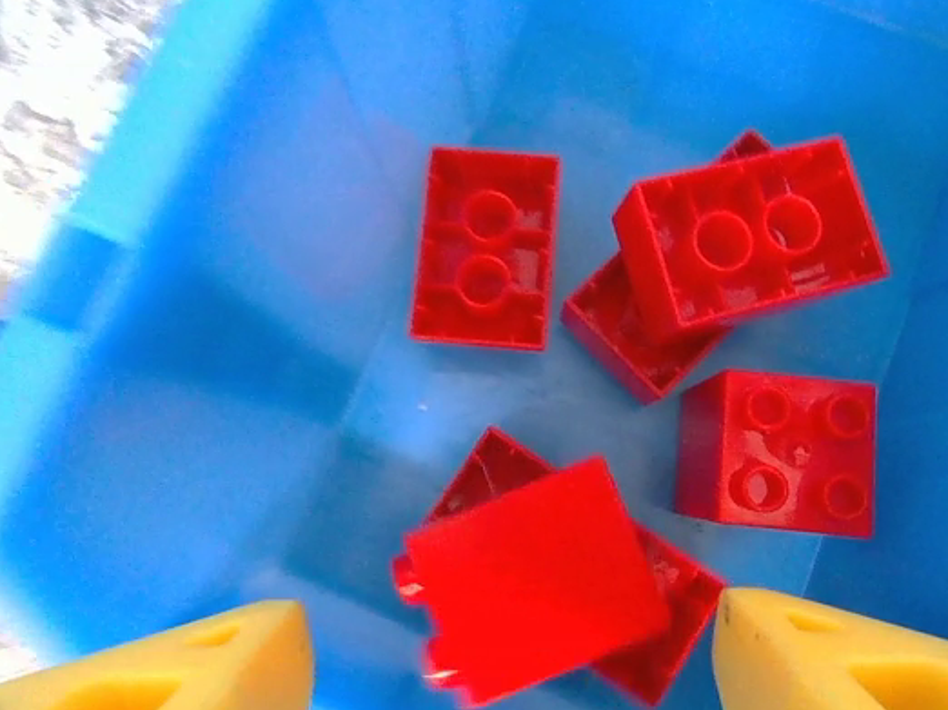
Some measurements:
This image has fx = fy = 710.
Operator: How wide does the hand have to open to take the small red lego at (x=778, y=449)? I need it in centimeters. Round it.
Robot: 3 cm.
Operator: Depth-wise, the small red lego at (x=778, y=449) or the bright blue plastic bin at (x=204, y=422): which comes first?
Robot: The bright blue plastic bin.
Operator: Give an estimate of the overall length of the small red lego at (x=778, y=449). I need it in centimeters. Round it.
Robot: 4 cm.
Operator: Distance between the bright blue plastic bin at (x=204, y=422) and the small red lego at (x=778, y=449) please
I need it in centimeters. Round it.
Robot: 11 cm.
